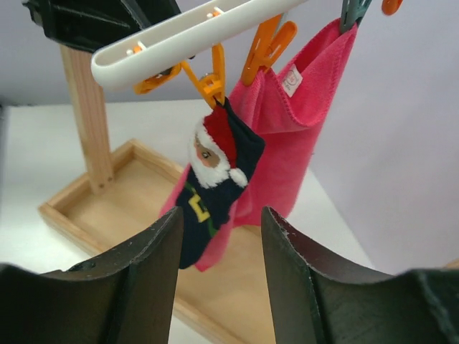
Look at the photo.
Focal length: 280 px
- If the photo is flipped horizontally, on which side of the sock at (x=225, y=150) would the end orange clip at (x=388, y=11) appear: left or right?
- left
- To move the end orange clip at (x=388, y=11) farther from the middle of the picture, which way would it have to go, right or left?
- right
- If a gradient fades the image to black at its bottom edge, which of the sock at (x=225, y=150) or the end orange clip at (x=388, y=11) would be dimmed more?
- the sock
